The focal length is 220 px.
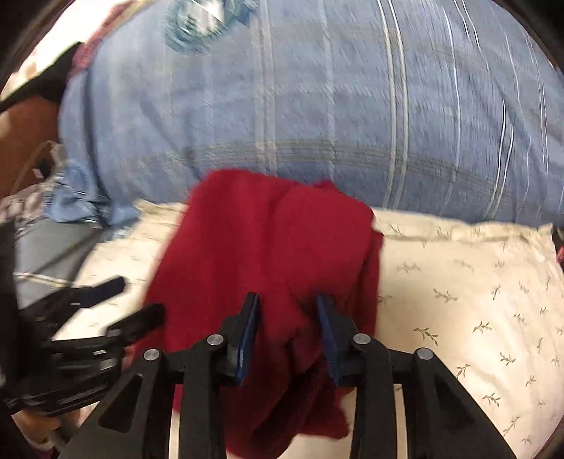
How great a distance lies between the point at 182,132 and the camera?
0.759 feet

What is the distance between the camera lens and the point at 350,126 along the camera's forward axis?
194 millimetres

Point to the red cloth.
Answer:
(268, 247)

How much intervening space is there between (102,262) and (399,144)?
0.485 m

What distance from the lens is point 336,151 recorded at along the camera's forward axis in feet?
0.690

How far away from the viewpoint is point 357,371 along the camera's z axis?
6.3 centimetres

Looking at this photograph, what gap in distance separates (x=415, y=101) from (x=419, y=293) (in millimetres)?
195

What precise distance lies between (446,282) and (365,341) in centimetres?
15.7

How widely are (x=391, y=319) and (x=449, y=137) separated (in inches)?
7.87

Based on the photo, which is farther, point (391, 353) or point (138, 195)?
point (138, 195)

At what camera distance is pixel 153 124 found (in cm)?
23.1

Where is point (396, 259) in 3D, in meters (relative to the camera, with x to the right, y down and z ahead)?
(0.113, 0.019, 0.201)

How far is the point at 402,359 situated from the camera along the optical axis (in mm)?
66

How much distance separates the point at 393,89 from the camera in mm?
162

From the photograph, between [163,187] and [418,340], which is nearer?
[418,340]

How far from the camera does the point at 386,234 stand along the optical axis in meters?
0.225

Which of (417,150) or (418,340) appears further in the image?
(417,150)

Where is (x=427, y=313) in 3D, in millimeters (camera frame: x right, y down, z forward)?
(123, 63, 152)
